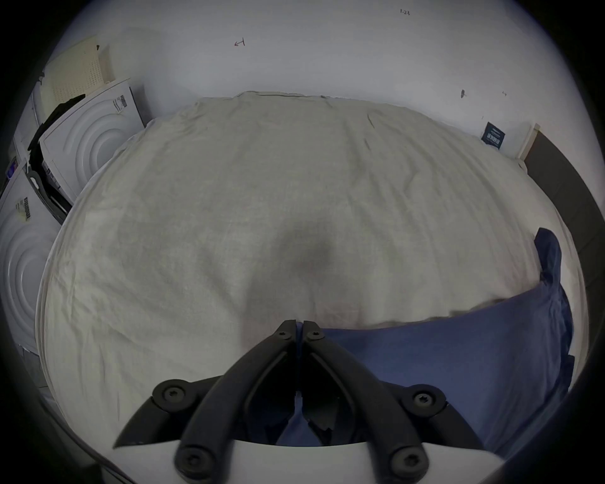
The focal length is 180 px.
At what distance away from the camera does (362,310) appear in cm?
12.0

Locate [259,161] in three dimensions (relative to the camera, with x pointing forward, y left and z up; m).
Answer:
(0.220, 0.058, 0.109)

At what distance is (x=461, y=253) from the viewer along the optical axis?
0.465ft

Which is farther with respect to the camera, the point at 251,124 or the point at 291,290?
the point at 251,124

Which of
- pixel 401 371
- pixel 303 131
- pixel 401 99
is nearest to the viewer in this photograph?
pixel 401 371

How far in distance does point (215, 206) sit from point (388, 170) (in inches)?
8.68

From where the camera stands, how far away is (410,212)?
0.169 metres

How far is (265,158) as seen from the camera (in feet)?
0.731

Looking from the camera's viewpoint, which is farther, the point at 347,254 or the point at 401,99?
the point at 401,99

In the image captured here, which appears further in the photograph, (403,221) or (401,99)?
(401,99)

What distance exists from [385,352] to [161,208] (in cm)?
27.6

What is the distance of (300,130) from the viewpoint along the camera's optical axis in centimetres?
27.9

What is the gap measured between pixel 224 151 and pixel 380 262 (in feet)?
0.884

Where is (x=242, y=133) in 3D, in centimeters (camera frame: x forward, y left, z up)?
(28.2, 11.2, 20.4)

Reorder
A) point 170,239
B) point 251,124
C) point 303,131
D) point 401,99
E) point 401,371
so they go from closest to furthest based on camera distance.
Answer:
1. point 401,371
2. point 170,239
3. point 303,131
4. point 251,124
5. point 401,99

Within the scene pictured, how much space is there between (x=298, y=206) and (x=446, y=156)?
0.351m

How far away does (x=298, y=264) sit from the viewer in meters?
0.140

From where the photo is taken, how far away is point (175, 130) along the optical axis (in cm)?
35.1

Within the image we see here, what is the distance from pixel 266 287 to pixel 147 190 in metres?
0.251

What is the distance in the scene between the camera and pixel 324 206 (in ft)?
0.565

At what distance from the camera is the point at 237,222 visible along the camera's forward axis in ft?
0.534

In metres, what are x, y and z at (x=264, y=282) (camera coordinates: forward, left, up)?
(0.132, 0.029, -0.030)

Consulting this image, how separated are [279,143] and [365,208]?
17.2cm
